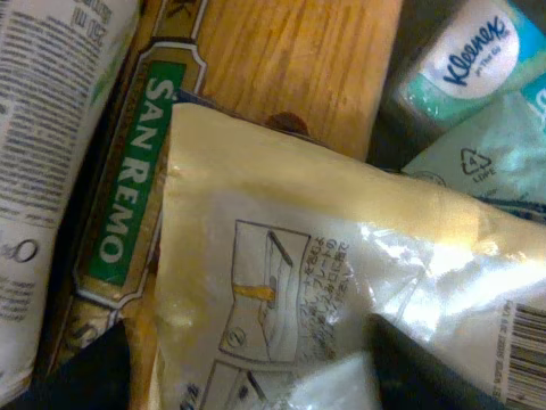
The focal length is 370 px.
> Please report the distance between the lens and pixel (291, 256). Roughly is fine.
9 cm
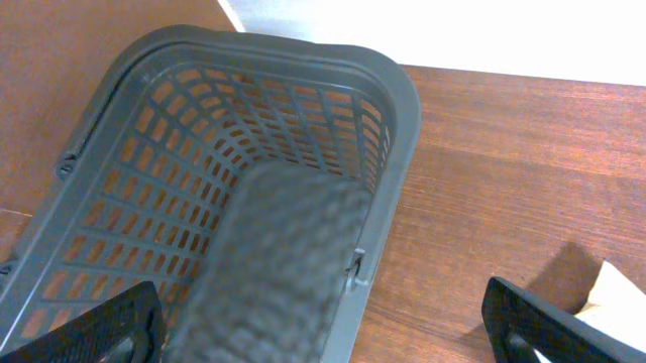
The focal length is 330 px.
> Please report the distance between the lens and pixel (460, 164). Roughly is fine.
50 cm
